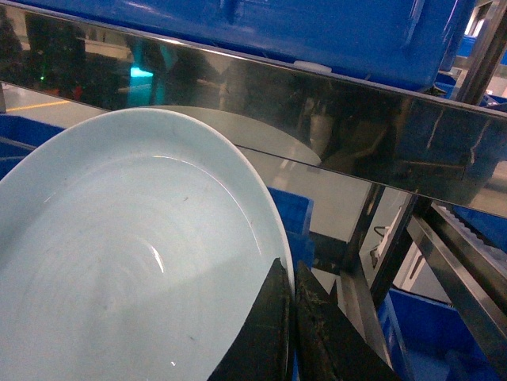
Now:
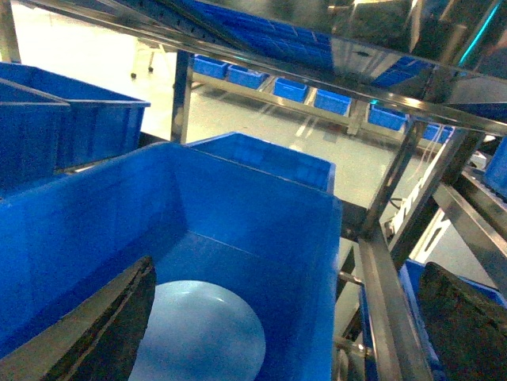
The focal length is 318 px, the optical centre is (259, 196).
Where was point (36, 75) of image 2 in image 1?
[19, 123]
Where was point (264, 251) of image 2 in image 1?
hidden
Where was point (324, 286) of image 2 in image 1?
hidden
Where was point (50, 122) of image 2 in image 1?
hidden
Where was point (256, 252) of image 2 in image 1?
hidden
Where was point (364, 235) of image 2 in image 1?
[346, 268]
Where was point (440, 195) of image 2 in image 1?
[412, 228]
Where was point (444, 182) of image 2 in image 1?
[415, 214]
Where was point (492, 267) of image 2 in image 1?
[458, 300]
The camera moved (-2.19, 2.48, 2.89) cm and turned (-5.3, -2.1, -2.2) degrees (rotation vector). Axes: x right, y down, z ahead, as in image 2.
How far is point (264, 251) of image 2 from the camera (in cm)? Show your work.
Match in image 1: hidden, so can't triangulate
Estimated depth ~ 58.5 cm
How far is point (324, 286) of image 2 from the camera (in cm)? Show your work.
Match in image 1: hidden, so can't triangulate
Estimated depth ~ 30.4 cm
